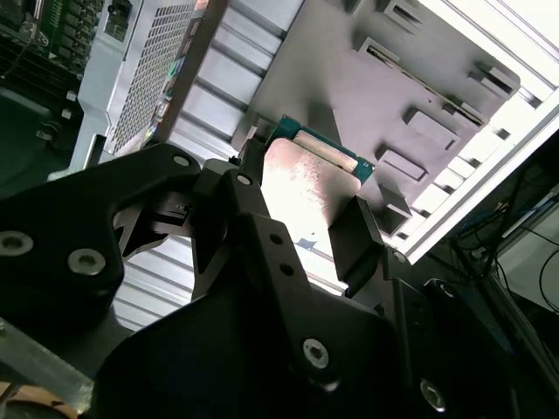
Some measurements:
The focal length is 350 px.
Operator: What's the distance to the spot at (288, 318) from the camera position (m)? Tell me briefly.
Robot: Looks like 0.068 m.
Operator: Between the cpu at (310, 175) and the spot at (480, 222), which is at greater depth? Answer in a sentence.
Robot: I think the spot at (480, 222).
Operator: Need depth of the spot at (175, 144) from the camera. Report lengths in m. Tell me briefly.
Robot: Approximately 0.386 m.
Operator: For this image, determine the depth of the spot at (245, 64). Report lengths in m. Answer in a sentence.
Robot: The camera is 0.338 m from the spot at (245, 64).
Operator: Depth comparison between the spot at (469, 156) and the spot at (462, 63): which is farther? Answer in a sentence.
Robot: It's the spot at (469, 156).
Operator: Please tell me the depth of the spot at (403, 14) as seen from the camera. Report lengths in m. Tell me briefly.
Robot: 0.290 m from the camera.
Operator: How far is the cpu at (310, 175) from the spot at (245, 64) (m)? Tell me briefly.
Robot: 0.234 m or so.
